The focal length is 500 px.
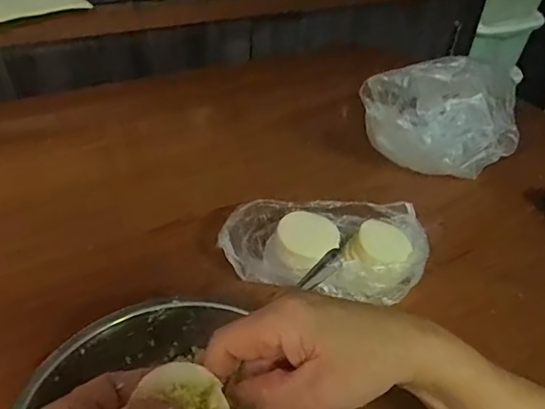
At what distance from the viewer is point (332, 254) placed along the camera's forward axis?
34.5 centimetres

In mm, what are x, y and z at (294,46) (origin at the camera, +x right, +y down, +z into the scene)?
(49, -346, 1098)

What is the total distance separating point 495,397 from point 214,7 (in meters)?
0.866

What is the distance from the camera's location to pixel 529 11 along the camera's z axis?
1.608m

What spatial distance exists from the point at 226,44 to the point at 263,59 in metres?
0.099

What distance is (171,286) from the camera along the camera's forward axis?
0.486 metres

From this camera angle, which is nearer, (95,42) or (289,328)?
(289,328)

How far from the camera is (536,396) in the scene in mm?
306

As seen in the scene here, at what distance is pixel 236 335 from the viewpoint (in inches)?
10.77

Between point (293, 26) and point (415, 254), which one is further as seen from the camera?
point (293, 26)

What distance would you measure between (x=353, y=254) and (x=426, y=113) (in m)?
0.268

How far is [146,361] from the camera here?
0.373m

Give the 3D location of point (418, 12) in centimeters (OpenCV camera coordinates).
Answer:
(43.6, -57.0, 146.5)

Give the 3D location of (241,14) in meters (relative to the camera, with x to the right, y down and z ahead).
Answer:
(-0.061, -0.380, 1.005)

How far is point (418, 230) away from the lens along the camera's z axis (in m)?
0.501

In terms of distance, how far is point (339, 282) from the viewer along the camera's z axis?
46.3 cm

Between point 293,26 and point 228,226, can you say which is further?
point 293,26

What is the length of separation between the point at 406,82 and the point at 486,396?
38.3 centimetres

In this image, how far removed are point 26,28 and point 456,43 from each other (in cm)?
115.4

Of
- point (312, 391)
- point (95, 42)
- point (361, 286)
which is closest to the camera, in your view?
point (312, 391)

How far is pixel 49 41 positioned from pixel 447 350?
0.778m

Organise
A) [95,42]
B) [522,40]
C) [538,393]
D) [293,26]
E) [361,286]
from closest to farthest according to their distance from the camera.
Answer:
[538,393]
[361,286]
[95,42]
[293,26]
[522,40]

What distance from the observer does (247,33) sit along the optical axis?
103.2 cm
